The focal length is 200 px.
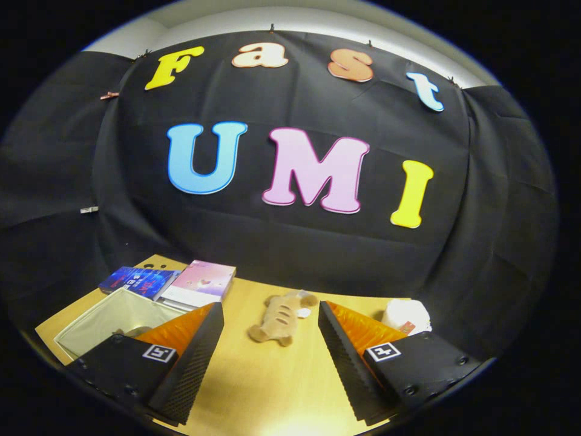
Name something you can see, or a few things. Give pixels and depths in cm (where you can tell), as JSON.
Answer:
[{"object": "wooden table", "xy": [258, 381]}, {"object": "blue book", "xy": [140, 280], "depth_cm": 45.5}, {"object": "storage box", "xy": [115, 320]}, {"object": "pink book", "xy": [202, 284], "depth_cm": 48.5}, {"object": "small tan plush toy", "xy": [282, 318], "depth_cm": 43.7}]

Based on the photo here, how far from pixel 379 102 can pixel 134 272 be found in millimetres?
1143

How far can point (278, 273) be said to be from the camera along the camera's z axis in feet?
2.540

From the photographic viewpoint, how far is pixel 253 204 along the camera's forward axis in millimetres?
706

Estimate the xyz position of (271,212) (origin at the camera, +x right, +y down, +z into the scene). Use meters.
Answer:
(-0.068, -0.024, 0.710)

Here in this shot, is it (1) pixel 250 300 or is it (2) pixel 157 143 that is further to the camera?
(2) pixel 157 143

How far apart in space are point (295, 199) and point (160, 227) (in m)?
0.616

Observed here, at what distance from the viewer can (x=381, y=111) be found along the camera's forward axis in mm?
598

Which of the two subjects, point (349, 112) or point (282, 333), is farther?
point (349, 112)

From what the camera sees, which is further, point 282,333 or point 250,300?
point 250,300

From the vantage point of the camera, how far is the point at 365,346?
0.076 m

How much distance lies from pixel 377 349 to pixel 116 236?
3.715 ft

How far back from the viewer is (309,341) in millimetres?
423

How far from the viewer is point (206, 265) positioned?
1.928ft

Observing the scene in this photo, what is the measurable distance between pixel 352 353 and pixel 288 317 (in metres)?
0.435

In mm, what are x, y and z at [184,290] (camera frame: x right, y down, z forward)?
(-277, 220, 436)

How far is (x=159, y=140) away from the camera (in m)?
0.644

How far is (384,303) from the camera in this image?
1.972 feet
